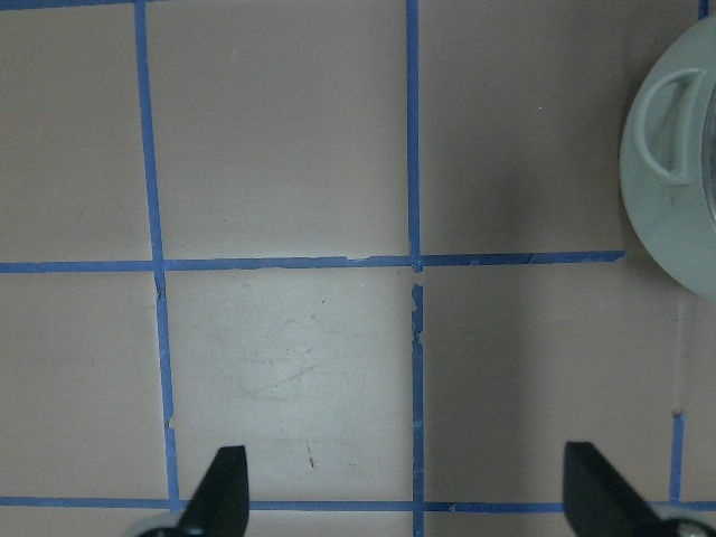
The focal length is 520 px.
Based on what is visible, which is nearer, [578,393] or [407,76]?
[407,76]

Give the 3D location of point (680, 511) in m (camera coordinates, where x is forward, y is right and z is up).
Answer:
(0.489, 0.302, -0.233)

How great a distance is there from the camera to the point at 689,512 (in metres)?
0.49

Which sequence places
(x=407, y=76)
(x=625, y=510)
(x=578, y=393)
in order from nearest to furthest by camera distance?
1. (x=625, y=510)
2. (x=407, y=76)
3. (x=578, y=393)

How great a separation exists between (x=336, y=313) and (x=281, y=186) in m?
0.13

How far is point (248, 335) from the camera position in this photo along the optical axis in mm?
489

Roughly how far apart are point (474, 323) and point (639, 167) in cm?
18.7

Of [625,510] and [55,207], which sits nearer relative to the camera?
[625,510]

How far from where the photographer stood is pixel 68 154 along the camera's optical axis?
47.5cm

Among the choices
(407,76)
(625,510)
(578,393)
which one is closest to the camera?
(625,510)

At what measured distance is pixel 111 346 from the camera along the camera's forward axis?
1.634 feet

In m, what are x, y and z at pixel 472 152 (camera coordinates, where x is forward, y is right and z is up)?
(0.456, 0.097, 0.101)

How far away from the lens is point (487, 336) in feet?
1.57

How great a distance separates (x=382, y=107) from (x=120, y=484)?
44.7 cm

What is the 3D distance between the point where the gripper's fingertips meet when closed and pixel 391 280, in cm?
31.9

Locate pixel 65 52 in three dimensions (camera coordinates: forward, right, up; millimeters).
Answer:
(463, -267, 194)

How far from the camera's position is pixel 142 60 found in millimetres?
461

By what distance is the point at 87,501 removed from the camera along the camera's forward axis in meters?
0.52

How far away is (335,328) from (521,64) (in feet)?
0.94

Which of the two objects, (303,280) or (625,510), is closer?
(625,510)

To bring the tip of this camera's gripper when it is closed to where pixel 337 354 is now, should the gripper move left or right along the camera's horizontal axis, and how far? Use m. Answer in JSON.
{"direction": "left", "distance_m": 0.036}

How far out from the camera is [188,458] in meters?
0.51

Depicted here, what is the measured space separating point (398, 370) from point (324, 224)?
15.3cm

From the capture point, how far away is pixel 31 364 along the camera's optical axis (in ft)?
1.66

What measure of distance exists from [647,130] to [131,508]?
22.42 inches

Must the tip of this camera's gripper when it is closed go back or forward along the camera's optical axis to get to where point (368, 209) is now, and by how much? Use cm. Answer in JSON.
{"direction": "forward", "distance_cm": 30.8}

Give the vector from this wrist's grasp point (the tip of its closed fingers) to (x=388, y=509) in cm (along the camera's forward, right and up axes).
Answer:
(34.4, 1.3, -17.8)
